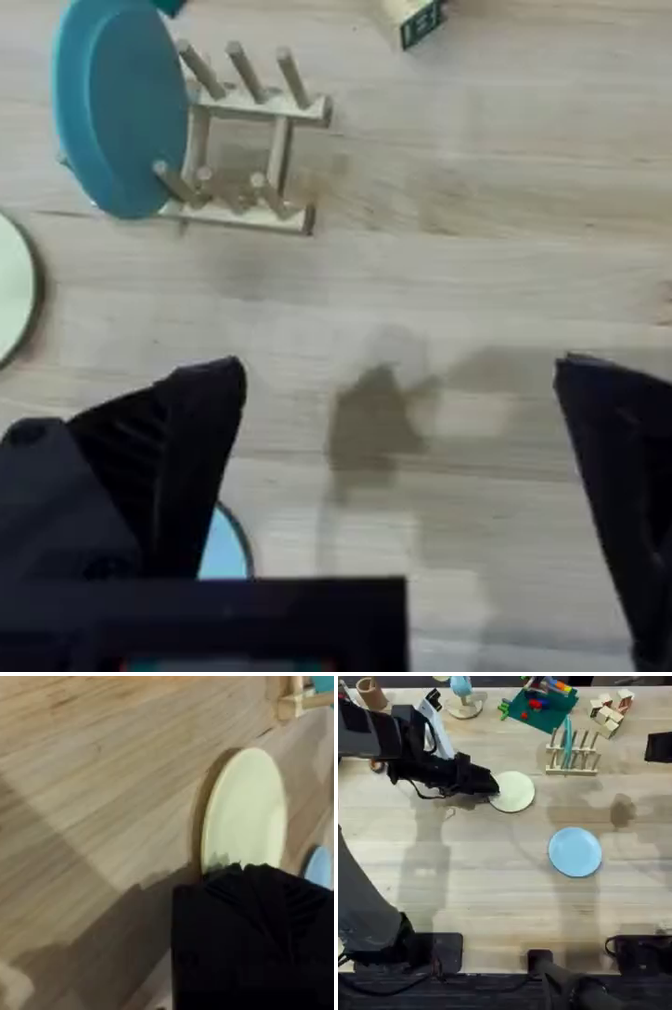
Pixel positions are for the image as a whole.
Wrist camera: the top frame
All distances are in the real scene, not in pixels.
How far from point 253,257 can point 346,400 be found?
0.332ft

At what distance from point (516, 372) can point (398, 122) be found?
16.4 centimetres

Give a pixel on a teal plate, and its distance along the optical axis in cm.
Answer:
(120, 103), 33.1 cm

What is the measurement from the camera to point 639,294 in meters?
0.37

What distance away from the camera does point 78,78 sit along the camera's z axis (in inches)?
12.13

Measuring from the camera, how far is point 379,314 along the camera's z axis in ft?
1.29

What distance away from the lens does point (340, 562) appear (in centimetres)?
38.1

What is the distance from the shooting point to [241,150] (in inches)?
16.35

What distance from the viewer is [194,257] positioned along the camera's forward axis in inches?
16.21

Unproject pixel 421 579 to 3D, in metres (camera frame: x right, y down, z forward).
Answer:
(0.047, 0.134, 0.374)

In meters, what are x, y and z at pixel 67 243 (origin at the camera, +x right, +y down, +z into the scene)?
(-0.159, -0.056, 0.423)

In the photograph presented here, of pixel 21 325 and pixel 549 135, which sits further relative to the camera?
pixel 21 325

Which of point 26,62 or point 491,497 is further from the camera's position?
point 26,62

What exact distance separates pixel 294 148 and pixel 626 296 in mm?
213

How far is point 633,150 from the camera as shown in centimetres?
38.3

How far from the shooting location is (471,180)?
394 millimetres

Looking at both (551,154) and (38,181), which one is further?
(38,181)

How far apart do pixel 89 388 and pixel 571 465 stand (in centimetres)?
28.0
